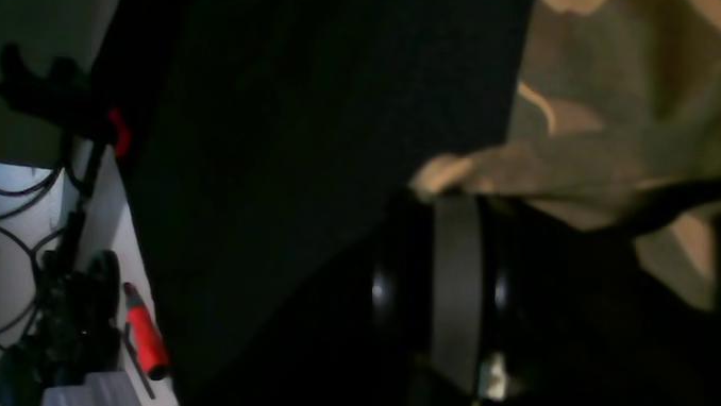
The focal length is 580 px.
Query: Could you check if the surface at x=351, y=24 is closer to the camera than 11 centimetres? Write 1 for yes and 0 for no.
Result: 0
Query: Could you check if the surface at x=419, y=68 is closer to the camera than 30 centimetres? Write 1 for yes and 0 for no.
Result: 1
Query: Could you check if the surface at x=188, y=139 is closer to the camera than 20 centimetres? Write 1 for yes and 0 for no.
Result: 0
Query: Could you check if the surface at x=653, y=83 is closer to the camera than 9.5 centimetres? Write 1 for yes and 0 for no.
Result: 0
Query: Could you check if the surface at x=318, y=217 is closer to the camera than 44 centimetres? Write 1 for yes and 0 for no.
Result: 1
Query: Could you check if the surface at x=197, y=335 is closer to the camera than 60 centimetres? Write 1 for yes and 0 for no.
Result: 1
